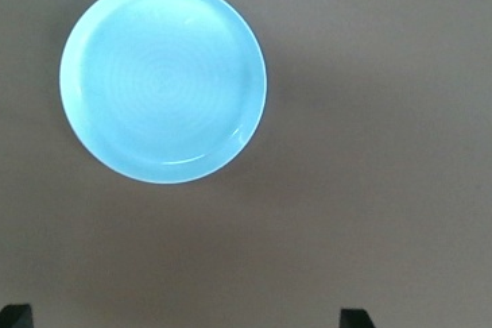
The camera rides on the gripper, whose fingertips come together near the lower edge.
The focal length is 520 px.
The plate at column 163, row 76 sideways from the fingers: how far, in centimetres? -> 4.3 cm left
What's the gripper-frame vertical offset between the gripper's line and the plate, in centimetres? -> 7.3 cm up
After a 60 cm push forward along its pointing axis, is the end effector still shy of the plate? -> Nope
